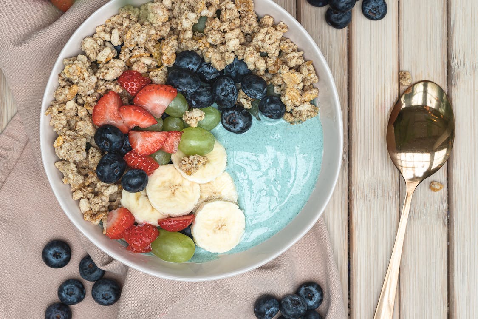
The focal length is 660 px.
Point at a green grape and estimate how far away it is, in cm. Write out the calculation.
Location: (173, 246)
Endpoints: (151, 243), (195, 250)
Size in pixels = √((195 - 151)² + (250 - 243)²) = 45 px
Real size ≈ 2.5 cm
Distance = focal length × real size / size in pixels = 660 × 2.5 / 45 = 36.7 cm
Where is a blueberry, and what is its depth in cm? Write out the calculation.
Location: (183, 81)
Endpoints: (168, 76), (199, 85)
Size in pixels = √((199 - 168)² + (85 - 76)²) = 32 px
Real size ≈ 1.7 cm
Distance = focal length × real size / size in pixels = 660 × 1.7 / 32 = 35.1 cm
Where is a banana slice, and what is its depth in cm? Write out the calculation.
Location: (206, 167)
Endpoints: (178, 170), (227, 160)
Size in pixels = √((227 - 178)² + (170 - 160)²) = 50 px
Real size ≈ 2.9 cm
Distance = focal length × real size / size in pixels = 660 × 2.9 / 50 = 38.3 cm
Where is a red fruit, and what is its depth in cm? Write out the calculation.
Location: (155, 98)
Endpoints: (134, 103), (177, 93)
Size in pixels = √((177 - 134)² + (103 - 93)²) = 44 px
Real size ≈ 2.4 cm
Distance = focal length × real size / size in pixels = 660 × 2.4 / 44 = 36.0 cm
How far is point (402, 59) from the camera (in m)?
0.397
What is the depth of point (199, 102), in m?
0.361
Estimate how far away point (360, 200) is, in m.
0.402
